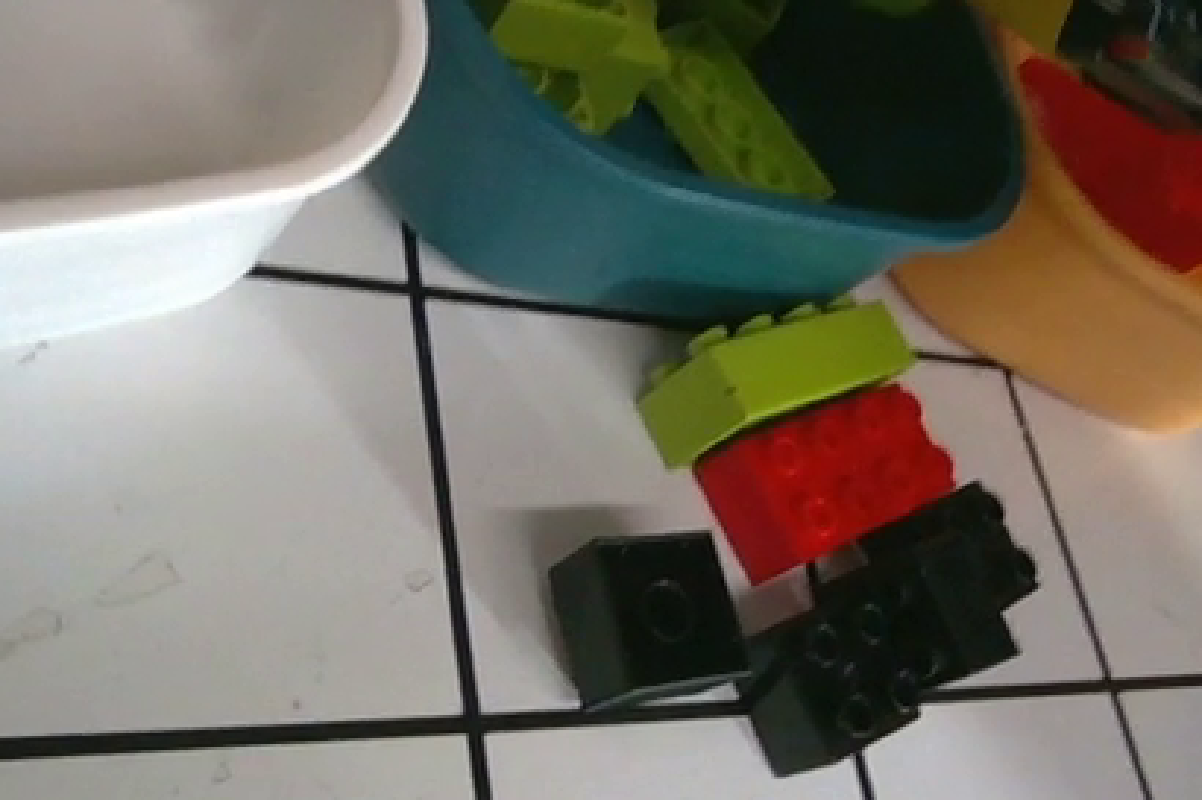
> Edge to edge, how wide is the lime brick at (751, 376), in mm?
23 mm
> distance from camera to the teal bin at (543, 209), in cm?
24 cm
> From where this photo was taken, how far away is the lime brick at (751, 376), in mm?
261 mm
